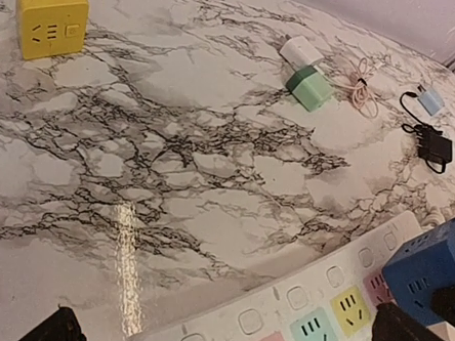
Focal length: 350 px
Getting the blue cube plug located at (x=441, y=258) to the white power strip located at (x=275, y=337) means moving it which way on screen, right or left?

Left.

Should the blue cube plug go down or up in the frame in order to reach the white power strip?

Down.

